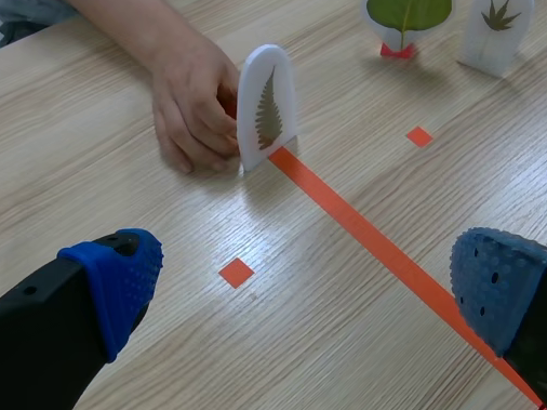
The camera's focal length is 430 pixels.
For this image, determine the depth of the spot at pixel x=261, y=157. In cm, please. 38.3 centimeters
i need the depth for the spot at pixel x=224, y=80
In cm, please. 38.4 centimeters
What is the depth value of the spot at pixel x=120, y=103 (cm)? 42.8 centimeters
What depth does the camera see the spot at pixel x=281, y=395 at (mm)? 280 millimeters
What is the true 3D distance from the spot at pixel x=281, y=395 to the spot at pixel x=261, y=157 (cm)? 20.0 centimeters
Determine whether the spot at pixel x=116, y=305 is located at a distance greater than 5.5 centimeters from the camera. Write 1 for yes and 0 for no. 1
